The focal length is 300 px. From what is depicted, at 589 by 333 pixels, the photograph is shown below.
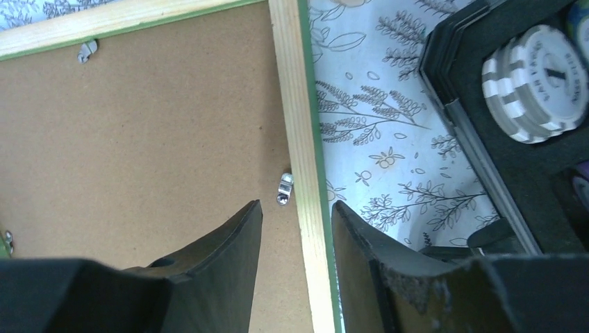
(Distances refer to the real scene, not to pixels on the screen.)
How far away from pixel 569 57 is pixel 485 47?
0.080 feet

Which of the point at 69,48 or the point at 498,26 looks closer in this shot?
the point at 498,26

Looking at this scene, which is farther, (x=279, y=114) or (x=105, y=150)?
(x=105, y=150)

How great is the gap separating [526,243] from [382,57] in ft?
0.361

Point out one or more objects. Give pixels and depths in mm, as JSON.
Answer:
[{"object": "metal clip", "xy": [283, 189], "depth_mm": 189}, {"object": "wood rail", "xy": [294, 125], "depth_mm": 170}]

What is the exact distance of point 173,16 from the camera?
0.176 metres

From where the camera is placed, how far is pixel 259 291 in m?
0.221

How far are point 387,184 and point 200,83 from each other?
132 millimetres

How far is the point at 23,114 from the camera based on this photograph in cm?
23.1

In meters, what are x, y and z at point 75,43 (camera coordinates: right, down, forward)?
(-0.148, -0.084, 0.198)

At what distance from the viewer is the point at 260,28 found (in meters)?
0.173

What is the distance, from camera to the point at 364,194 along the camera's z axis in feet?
0.612

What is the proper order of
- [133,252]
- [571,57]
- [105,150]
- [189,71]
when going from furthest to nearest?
[133,252]
[105,150]
[189,71]
[571,57]

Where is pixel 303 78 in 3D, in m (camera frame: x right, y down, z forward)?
(0.003, -0.049, 0.162)

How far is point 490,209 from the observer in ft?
0.553

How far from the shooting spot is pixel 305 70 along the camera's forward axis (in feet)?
0.527

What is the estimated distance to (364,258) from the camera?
78 mm

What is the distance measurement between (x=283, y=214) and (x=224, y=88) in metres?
0.088
